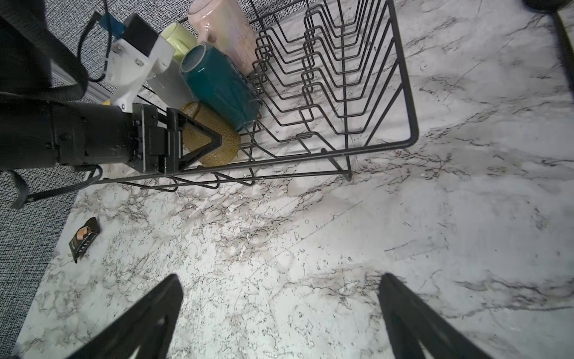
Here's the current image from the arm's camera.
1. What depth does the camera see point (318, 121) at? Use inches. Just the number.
12.8
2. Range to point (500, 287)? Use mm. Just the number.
176
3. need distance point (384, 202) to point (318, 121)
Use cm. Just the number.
15.4
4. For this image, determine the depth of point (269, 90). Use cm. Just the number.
40.2
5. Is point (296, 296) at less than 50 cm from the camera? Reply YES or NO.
YES
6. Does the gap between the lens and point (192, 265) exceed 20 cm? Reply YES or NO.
YES
